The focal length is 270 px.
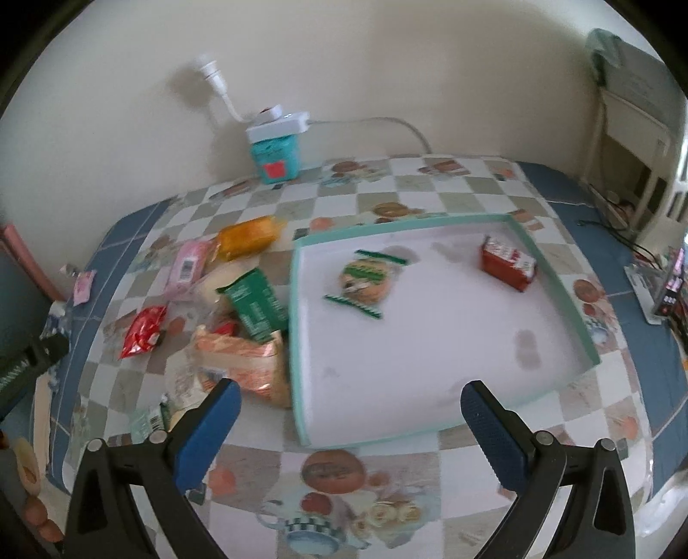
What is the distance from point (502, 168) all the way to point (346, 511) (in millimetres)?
598

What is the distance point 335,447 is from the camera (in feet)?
0.58

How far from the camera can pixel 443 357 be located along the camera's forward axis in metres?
0.23

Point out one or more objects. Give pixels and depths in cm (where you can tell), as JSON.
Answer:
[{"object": "pink pack", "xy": [188, 265], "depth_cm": 30.3}, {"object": "orange pack", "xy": [247, 237], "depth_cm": 31.4}, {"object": "small pink packet", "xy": [84, 285]}, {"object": "orange-white bag", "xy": [244, 366], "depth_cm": 20.2}, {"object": "round green-and-orange snack pack", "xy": [363, 277], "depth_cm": 26.6}, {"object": "teal box", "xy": [275, 156], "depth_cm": 41.2}]

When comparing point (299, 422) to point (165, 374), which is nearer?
point (299, 422)

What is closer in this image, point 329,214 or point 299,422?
point 299,422

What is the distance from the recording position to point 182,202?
0.49 meters

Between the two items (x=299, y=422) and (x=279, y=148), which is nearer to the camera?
(x=299, y=422)

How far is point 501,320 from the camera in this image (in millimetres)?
242

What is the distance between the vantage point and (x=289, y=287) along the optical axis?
0.30 meters

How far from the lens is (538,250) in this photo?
26.1cm

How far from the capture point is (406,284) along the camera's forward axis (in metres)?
0.28

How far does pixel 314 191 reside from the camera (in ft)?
1.38

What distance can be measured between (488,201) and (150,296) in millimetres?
557

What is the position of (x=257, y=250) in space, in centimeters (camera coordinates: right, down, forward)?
(-12.1, -7.0, 33.2)

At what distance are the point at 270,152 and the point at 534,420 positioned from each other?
53.3 cm

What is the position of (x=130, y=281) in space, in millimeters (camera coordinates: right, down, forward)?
(-391, -39, 355)

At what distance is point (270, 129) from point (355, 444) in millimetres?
480
